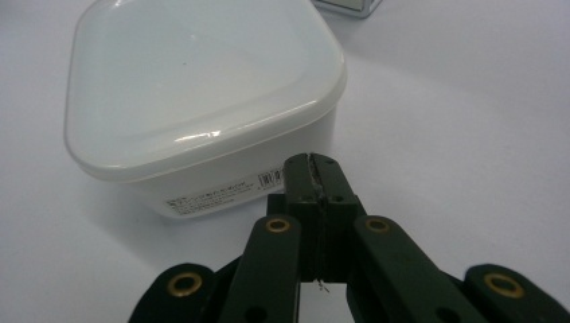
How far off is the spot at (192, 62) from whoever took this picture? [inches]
Approx. 5 inches.
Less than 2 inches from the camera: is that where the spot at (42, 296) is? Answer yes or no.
No.
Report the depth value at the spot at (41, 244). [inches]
Approx. 6 inches.
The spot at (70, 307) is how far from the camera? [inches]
Approx. 6 inches.
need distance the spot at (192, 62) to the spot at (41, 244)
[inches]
Approx. 5 inches.
